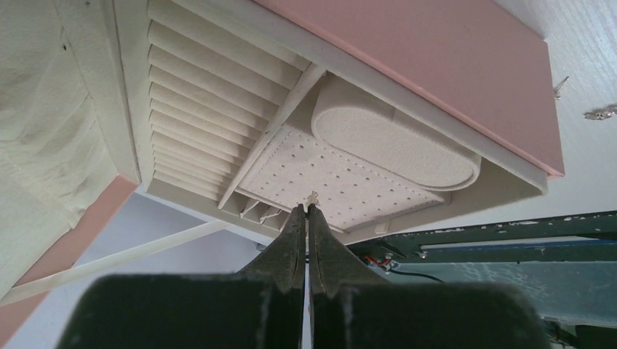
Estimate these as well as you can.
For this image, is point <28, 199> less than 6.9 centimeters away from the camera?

Nope.

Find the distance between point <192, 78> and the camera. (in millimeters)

~140 millimeters.

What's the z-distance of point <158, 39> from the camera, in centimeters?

~12.2 centimeters.

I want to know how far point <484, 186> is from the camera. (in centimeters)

~14.4 centimeters.

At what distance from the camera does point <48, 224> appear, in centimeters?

~20.2 centimeters.

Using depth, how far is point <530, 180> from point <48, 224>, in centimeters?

~26.9 centimeters.

